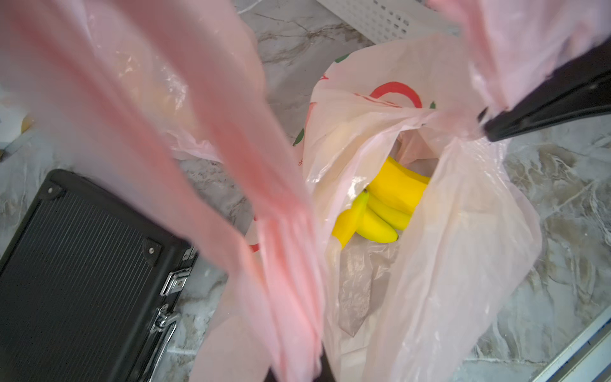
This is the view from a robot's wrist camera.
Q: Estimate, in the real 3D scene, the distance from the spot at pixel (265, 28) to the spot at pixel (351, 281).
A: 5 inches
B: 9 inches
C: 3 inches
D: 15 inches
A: D
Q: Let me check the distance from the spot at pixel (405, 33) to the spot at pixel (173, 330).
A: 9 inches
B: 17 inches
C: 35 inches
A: B
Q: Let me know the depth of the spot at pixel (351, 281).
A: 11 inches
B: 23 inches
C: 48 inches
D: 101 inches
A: A
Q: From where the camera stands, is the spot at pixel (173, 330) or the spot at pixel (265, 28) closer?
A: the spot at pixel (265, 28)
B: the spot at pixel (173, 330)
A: B
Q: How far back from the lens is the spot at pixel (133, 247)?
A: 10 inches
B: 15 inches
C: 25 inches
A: A
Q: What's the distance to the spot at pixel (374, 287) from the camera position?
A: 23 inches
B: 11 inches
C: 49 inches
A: B
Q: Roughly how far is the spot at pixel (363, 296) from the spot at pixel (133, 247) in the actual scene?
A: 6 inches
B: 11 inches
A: B
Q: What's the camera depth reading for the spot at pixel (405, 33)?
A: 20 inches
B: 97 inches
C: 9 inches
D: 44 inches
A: C
